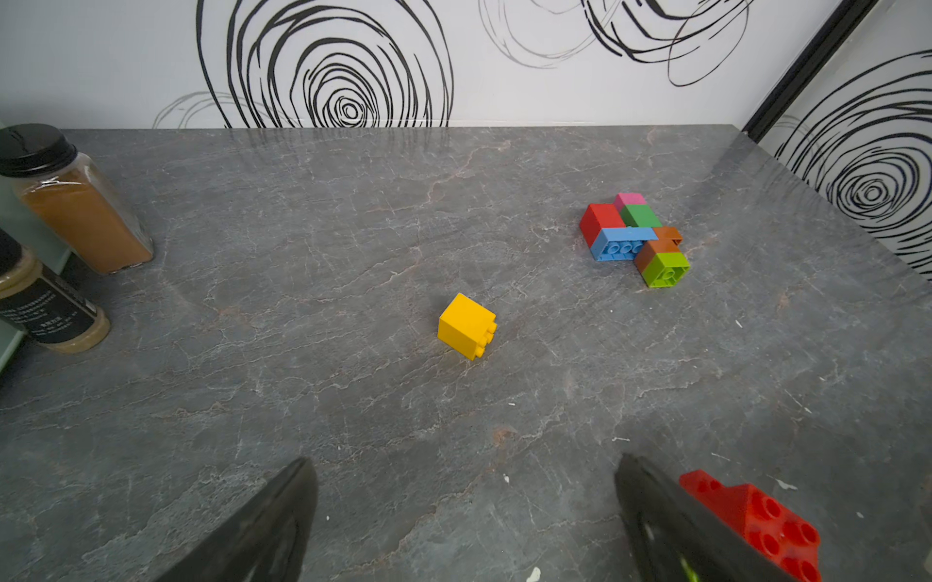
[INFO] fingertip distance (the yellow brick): 0.18 m.
